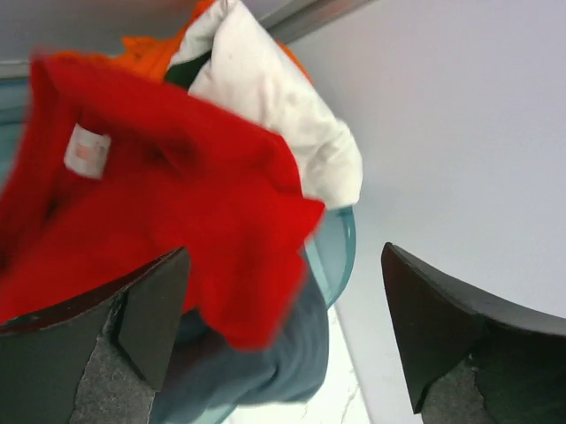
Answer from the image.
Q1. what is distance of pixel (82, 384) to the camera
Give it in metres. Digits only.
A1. 0.072

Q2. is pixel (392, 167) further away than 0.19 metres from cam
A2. Yes.

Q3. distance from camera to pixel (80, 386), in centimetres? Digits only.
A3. 7.1

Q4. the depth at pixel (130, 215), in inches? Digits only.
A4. 7.8

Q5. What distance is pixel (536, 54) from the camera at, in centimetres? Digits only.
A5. 26.9

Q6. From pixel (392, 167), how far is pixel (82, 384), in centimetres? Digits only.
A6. 35.7

